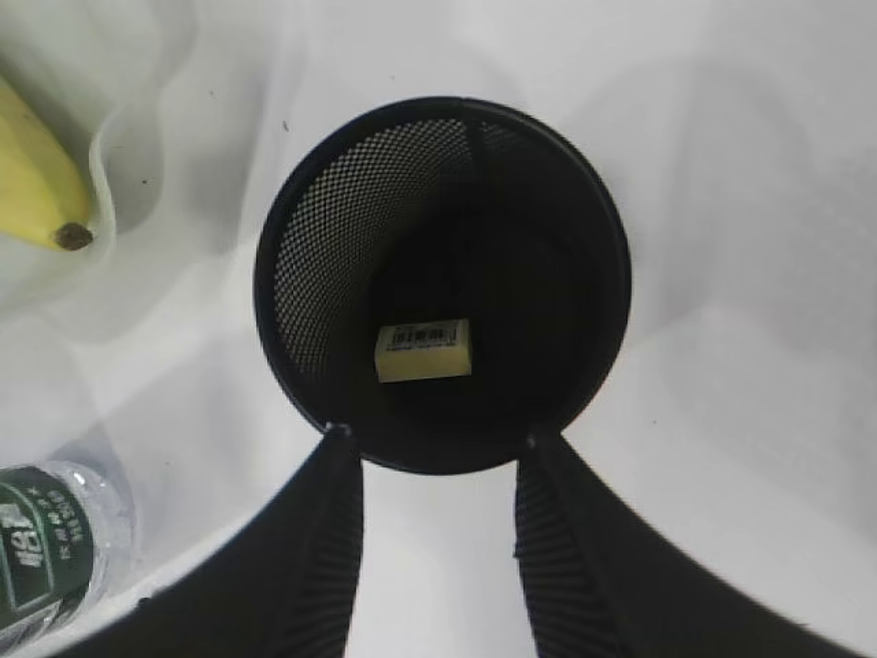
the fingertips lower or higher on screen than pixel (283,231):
lower
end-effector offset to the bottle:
left: 12.0 cm, then down: 8.4 cm, then forward: 6.4 cm
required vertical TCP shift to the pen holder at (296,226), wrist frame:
up: 2.4 cm
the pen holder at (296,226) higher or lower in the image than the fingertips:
higher
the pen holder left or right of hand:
left
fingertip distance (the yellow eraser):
10.0 cm
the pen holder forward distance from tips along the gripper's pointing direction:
5.3 cm
